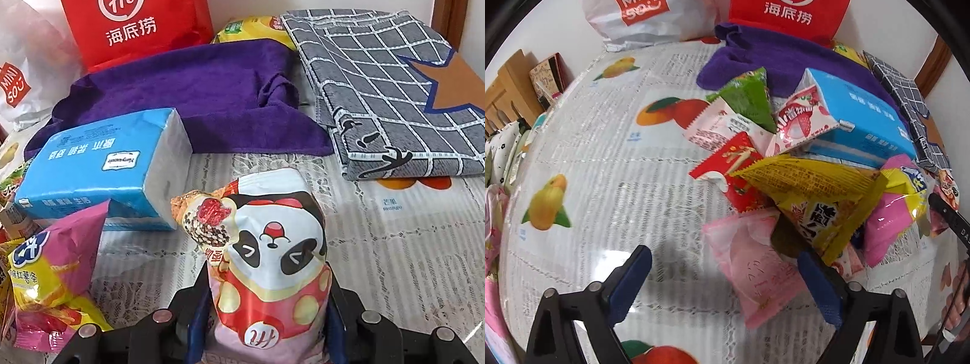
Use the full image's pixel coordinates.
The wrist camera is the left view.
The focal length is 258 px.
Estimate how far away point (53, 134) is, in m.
0.255
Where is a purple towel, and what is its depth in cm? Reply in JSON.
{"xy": [195, 98], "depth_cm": 28.7}
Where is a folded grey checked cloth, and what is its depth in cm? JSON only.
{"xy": [408, 85], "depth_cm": 25.2}
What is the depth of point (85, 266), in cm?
11.9
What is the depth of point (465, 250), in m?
0.153
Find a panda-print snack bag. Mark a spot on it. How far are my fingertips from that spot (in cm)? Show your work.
Where the fingertips would meet: at (269, 273), depth ≈ 12.9 cm
Panda-print snack bag: at (274, 278), depth ≈ 7.7 cm
Ahead = object depth − fingertip depth = 7.7 − 12.9 = -5.2 cm
Right of the fingertips ≈ 0.1 cm
Down from the fingertips ≈ -1.3 cm
Distance = √(ahead² + right² + down²) = √((-5.2)² + 0.1² + (-1.3)²) = 5.4 cm
